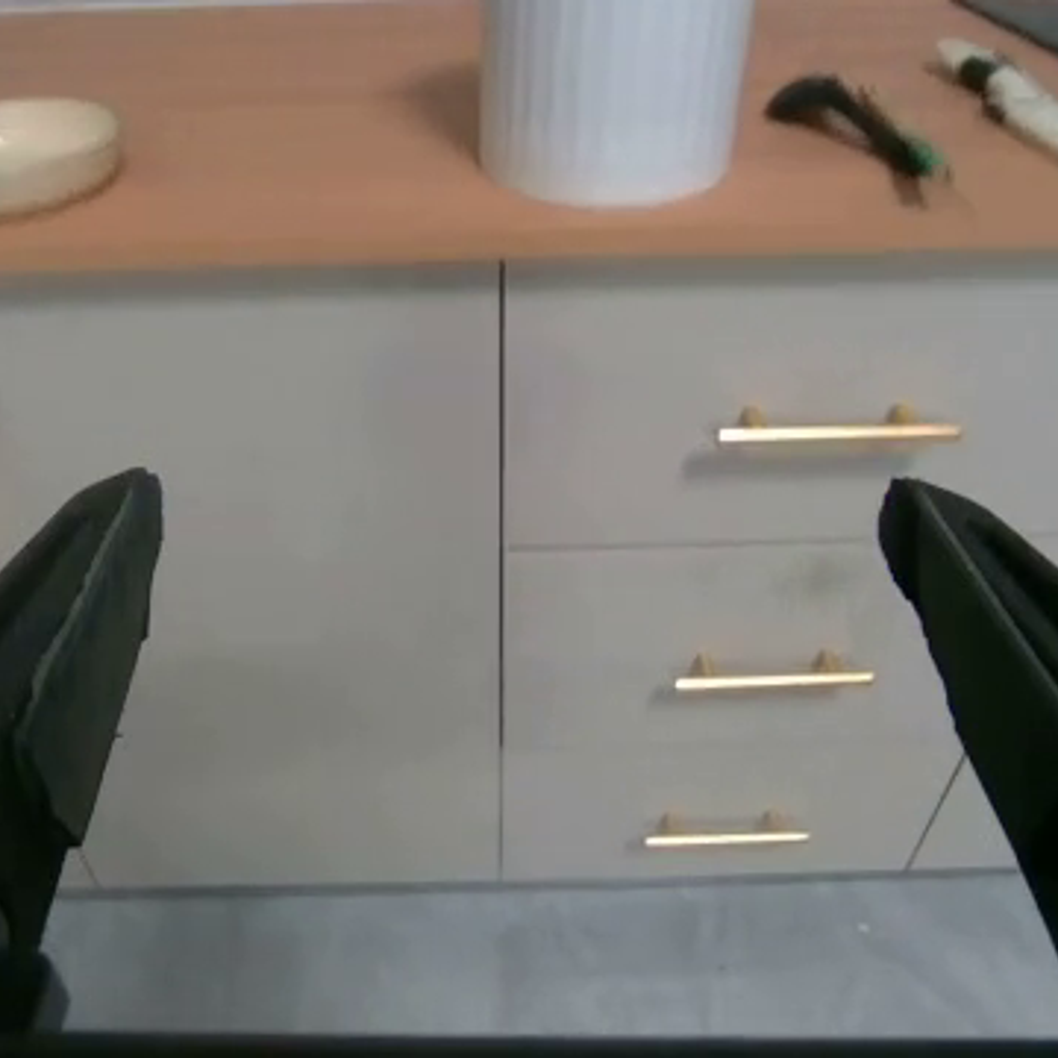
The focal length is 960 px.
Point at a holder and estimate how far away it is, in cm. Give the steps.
Location: (615, 86)
Edges: (480, 104), (739, 104)
Size in the image = 739 − 480 = 259 px
Actual size ≈ 13.4 cm
Depth = focal length × actual size / size in the image = 960 × 13.4 / 259 = 49.7 cm
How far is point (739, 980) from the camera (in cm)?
94.3
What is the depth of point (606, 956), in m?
0.959
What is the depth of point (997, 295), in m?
0.526
